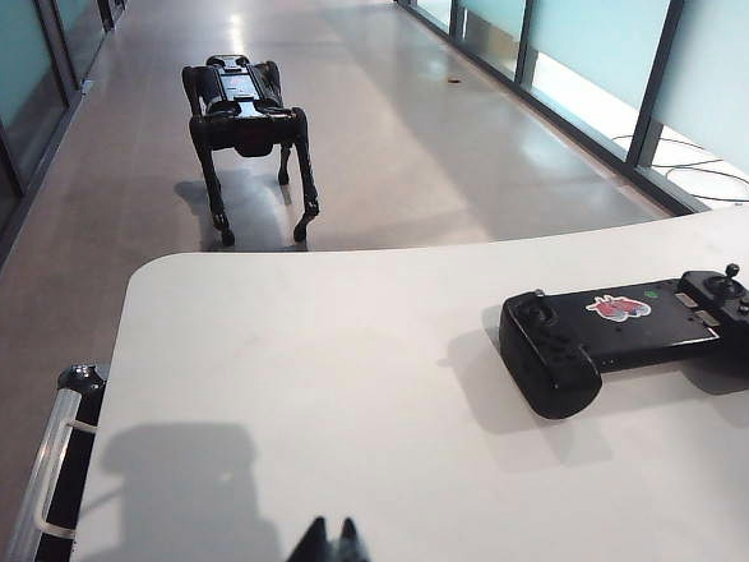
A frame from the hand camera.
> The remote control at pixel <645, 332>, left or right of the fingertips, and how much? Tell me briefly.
From here, 0.206 m to the right.
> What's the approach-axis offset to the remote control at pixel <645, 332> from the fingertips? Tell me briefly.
0.323 m or so.
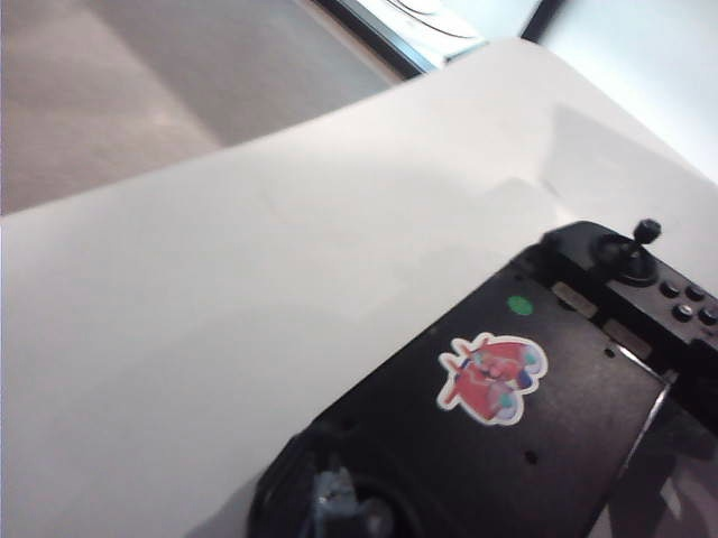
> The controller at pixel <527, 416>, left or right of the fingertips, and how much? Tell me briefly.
From here, 0.064 m to the right.
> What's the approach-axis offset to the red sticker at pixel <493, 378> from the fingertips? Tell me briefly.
0.078 m or so.
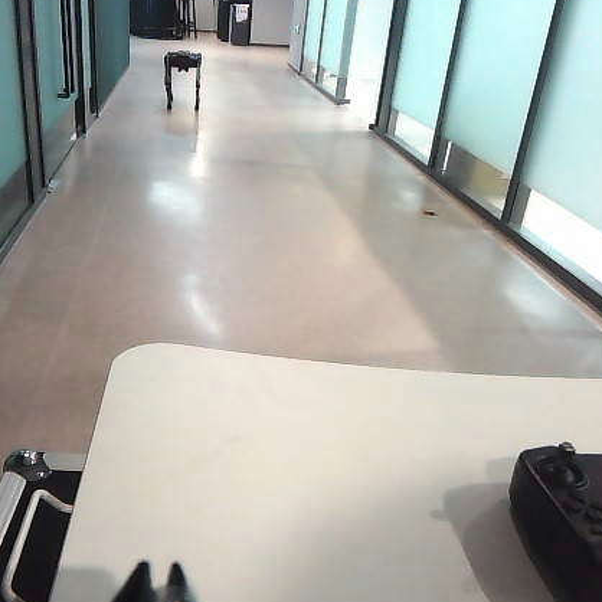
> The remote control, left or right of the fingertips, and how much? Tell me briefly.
From here, 0.227 m to the right.
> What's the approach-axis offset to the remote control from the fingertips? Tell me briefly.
0.223 m or so.
